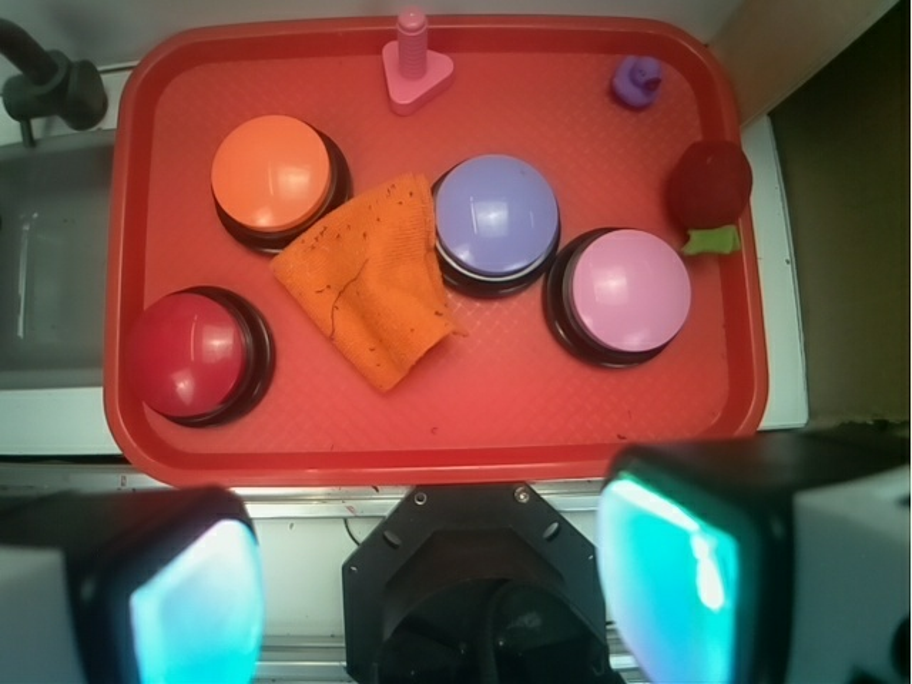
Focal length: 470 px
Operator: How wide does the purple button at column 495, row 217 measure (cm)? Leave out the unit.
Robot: 6.8
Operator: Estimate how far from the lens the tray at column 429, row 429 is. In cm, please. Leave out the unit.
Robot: 27.9
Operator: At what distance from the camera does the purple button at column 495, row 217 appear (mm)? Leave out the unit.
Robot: 258
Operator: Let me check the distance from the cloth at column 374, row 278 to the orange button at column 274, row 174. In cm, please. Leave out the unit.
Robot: 8.1
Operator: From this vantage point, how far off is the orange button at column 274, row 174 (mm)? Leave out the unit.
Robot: 250
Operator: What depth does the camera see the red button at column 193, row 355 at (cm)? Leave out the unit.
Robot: 23.9
